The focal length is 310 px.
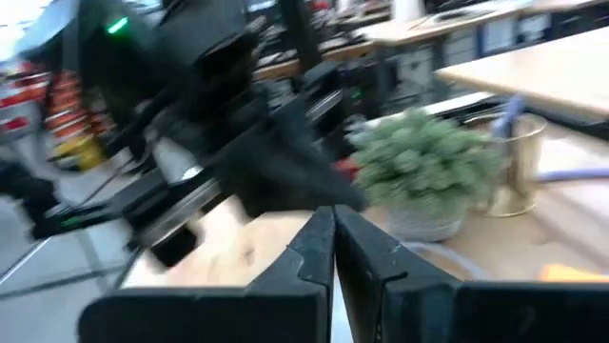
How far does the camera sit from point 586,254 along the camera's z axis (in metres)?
0.291

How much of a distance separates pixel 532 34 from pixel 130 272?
3.326m

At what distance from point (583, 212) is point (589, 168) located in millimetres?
103

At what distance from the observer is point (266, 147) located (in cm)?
18.0

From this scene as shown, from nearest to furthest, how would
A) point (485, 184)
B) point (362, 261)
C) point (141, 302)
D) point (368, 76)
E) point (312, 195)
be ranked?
1. point (141, 302)
2. point (362, 261)
3. point (312, 195)
4. point (485, 184)
5. point (368, 76)

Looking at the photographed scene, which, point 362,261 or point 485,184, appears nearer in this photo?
point 362,261

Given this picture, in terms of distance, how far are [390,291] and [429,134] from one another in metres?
0.279

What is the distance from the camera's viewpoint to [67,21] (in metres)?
0.179

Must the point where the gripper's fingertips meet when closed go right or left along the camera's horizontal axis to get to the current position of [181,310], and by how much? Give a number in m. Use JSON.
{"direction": "left", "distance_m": 0.024}

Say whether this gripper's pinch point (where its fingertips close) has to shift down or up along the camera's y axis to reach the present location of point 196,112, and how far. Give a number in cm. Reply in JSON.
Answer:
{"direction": "up", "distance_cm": 5.4}

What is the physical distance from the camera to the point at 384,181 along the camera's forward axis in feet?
1.065

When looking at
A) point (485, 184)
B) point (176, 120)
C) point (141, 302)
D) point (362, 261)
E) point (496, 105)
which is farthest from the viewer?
point (496, 105)

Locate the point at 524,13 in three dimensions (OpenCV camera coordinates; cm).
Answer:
(132.2, -94.4, 183.2)

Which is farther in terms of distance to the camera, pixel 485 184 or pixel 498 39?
pixel 498 39

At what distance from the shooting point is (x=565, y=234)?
0.318 m

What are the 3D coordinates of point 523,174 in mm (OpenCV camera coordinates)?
(252, 3, 352)

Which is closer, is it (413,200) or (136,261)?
(413,200)

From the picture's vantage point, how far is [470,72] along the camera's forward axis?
873 mm

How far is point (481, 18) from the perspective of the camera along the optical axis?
1.761 metres

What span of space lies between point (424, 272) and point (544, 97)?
2.385ft

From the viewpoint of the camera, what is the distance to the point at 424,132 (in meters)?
0.307

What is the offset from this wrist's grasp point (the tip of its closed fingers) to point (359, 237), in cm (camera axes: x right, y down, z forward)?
(0.4, -0.2, -3.1)

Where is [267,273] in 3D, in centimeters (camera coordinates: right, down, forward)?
(-0.7, 2.0, 6.2)

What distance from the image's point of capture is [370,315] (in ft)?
0.215

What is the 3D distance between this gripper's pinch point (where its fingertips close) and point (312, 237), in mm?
32

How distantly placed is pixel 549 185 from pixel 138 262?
58.1cm

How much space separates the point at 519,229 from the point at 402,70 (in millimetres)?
2836
